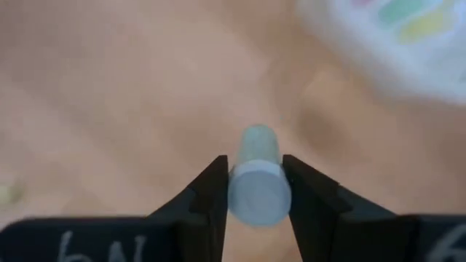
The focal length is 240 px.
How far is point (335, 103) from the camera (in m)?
0.273
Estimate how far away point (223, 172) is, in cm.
9.2
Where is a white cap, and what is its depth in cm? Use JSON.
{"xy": [260, 191], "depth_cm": 8.6}
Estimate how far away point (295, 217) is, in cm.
8.4
